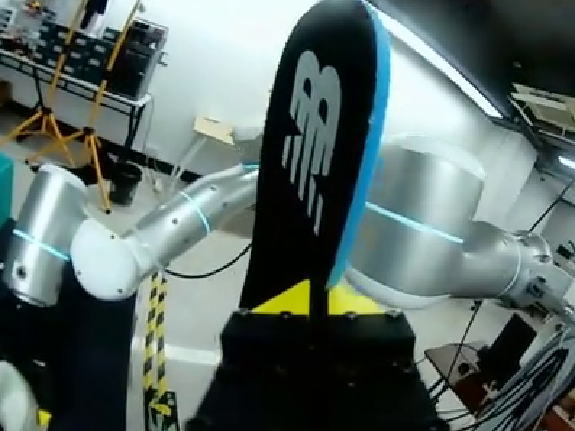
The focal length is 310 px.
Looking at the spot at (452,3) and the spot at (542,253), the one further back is the spot at (452,3).
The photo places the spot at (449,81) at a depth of 340 centimetres.
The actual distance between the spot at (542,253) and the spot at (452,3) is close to 365 centimetres.
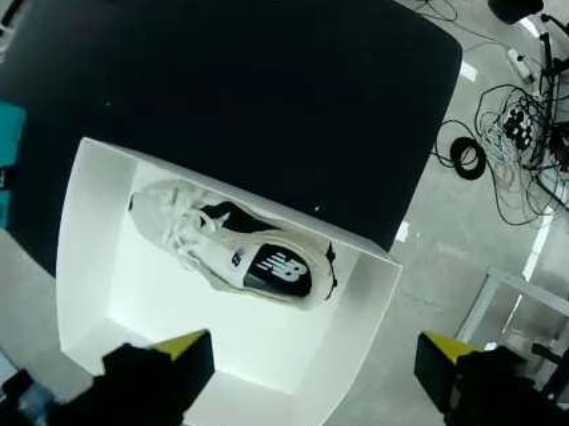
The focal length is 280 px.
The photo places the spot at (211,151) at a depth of 39 centimetres.
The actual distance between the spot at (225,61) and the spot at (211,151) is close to 14 centimetres.
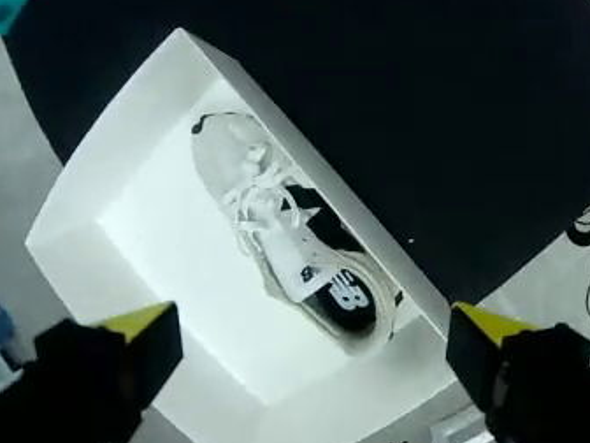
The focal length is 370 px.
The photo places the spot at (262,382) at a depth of 48 centimetres.
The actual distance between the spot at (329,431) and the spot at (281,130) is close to 31 centimetres.
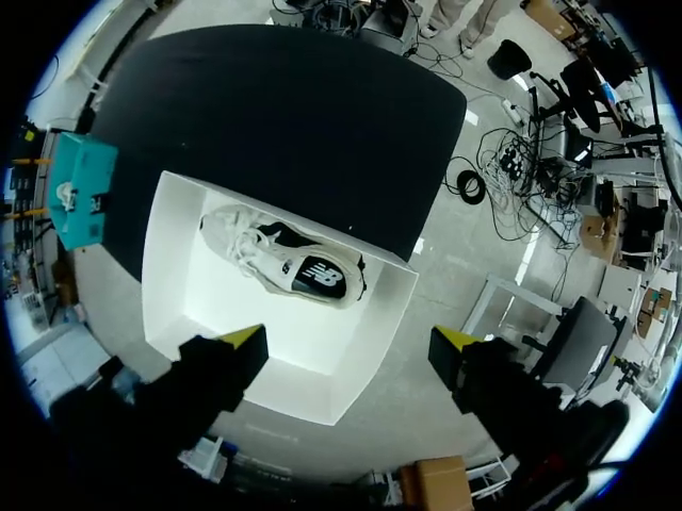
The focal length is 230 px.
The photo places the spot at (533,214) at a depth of 117 centimetres.
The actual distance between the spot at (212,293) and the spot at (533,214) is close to 182 centimetres.
